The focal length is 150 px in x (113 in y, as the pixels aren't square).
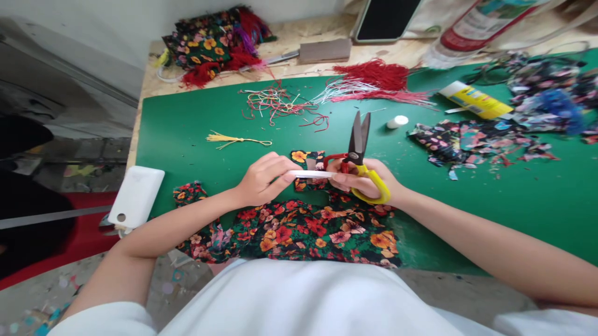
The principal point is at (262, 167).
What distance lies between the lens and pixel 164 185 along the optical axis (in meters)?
0.312

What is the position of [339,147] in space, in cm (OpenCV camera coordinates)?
(13.5, -4.6, 26.1)

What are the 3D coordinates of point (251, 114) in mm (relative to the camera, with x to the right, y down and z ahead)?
(-24, -142, 298)

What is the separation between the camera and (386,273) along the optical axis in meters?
0.216

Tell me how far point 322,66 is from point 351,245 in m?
0.418

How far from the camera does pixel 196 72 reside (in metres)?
0.322

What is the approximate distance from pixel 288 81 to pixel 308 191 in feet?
0.932

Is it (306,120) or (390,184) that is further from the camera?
(306,120)

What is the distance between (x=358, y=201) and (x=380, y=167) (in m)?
0.090

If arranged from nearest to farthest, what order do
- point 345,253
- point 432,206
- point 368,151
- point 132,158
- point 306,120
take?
1. point 432,206
2. point 345,253
3. point 368,151
4. point 306,120
5. point 132,158

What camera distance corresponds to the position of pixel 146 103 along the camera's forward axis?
346 millimetres

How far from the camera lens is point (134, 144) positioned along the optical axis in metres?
0.339

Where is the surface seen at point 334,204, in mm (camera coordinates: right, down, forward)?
(114, 79, 240)

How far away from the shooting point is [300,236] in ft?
0.794

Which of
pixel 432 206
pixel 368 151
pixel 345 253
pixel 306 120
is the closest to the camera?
pixel 432 206

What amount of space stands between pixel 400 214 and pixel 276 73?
1.328 feet

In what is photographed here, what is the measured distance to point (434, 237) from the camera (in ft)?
0.711

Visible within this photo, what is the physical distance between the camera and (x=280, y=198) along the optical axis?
259 mm

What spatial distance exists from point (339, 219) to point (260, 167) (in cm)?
16.9

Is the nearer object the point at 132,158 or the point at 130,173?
the point at 130,173

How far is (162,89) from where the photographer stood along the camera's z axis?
35.1 cm

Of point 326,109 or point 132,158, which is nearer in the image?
point 326,109

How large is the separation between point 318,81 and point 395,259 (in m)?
0.411
